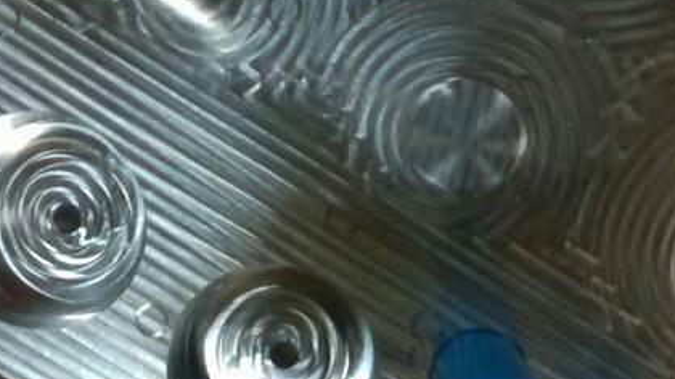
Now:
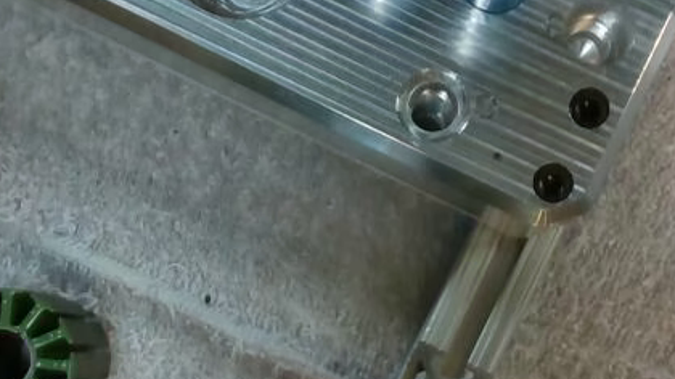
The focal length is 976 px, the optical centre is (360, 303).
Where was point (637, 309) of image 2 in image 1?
out of view
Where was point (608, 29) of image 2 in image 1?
out of view
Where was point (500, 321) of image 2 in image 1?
out of view
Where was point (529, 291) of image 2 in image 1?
out of view
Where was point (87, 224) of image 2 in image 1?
out of view
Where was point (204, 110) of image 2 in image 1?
out of view
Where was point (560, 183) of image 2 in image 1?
out of view
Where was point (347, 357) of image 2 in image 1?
out of view
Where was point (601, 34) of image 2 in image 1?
out of view
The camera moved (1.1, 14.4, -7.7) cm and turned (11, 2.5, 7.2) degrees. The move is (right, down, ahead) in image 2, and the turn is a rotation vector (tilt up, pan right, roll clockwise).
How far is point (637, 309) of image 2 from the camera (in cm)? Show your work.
In image 1: out of view, so can't triangulate
Depth by eye: about 30.7 cm
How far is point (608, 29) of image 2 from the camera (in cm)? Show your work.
In image 1: out of view, so can't triangulate
Depth by eye: about 25.5 cm
